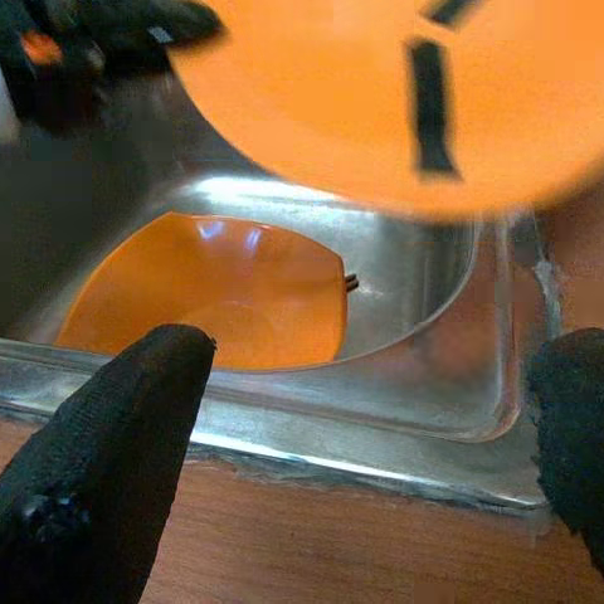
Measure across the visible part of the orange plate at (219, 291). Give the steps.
True size ≈ 18.9 cm
Edges: (90, 277), (345, 306)
Size in pixels = sqrt((345 - 90)^2 + (306 - 277)^2) = 257 px
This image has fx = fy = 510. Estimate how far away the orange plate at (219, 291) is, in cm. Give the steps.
Distance from the camera = focal length * true size / size in pixels = 510 * 18.9 / 257 = 37.5 cm
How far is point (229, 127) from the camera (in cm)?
20.1
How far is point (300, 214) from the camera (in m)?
0.512
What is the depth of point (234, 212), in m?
0.517
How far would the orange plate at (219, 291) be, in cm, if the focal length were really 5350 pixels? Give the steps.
Distance from the camera = focal length * true size / size in pixels = 5350 * 18.9 / 257 = 393.4 cm
